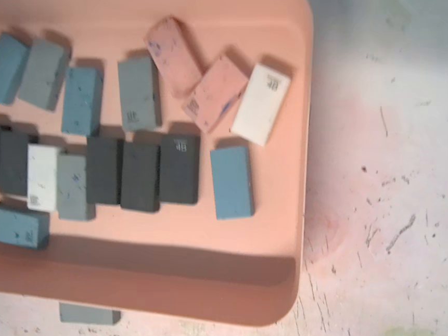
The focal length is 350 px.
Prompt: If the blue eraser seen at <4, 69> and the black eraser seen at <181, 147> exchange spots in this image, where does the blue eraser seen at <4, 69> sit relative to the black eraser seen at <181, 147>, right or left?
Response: right

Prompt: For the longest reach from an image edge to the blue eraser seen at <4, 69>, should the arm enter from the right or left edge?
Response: right

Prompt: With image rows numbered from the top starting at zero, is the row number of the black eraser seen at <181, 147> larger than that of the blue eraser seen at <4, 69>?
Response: yes

